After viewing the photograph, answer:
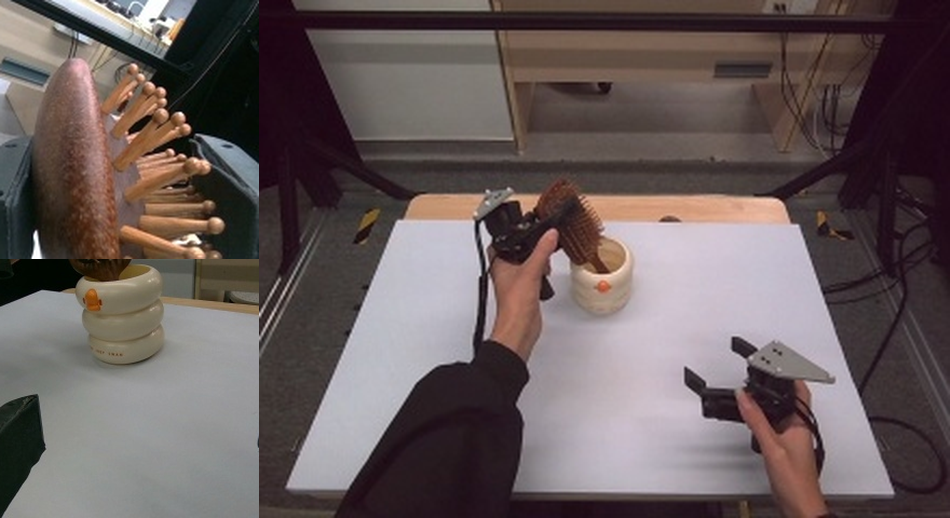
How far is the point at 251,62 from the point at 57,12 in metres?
0.777

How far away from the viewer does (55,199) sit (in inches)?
3.15

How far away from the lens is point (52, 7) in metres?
0.972

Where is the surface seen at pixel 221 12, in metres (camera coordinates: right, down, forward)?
(0.309, -0.402, 1.319)

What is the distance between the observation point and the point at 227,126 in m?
1.493

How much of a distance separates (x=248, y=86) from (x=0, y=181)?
1.457 meters

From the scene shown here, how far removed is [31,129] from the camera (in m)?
1.766

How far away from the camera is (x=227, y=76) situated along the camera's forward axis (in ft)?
4.657

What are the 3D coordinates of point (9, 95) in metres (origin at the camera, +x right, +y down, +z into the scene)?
(-0.685, -0.190, 1.998)

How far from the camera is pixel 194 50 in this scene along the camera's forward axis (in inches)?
53.85

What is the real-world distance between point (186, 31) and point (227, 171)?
1.278 m

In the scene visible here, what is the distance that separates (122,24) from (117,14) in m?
0.089

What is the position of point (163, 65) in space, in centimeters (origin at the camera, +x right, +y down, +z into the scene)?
(11.1, -22.2, 131.2)

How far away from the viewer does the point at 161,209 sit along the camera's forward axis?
0.105 meters

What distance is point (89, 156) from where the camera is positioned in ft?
0.271

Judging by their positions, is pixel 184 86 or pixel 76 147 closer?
pixel 76 147

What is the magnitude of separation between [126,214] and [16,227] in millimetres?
30

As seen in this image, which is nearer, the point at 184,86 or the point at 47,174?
the point at 47,174

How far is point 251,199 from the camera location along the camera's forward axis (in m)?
0.086

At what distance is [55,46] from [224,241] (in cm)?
139.1
